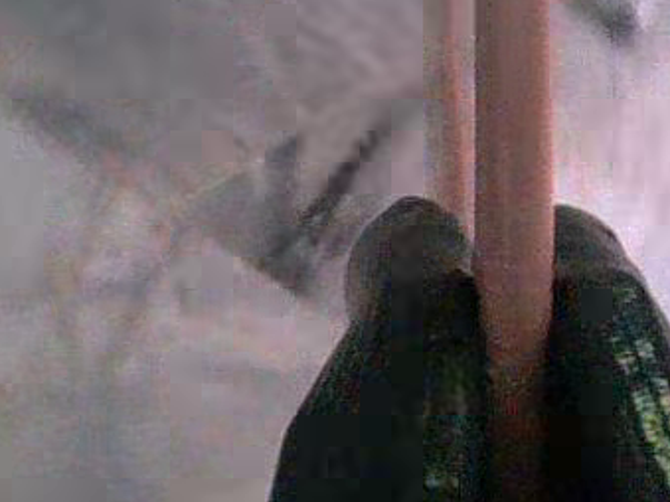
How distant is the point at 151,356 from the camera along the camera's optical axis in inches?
26.94

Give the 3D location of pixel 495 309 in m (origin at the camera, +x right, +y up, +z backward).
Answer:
(0.014, -0.005, -0.070)

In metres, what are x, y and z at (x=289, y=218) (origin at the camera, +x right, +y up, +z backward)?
(-0.038, 0.029, -0.706)

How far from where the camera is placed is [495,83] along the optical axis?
0.232ft

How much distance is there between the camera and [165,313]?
26.96 inches

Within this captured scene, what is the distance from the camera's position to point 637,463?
58 mm

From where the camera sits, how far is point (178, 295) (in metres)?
0.686

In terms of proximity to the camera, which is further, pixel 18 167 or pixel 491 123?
pixel 18 167

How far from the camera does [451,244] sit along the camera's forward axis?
8.0 centimetres

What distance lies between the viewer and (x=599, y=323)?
65 mm

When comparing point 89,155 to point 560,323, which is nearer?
point 560,323

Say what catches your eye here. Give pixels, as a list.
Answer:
- hanger (512, 16)

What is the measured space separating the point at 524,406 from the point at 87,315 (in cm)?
63.9

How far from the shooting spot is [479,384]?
0.212 ft

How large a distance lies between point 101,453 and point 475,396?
664 mm

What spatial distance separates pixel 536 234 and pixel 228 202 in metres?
0.633

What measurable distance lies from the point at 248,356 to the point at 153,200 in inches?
6.04
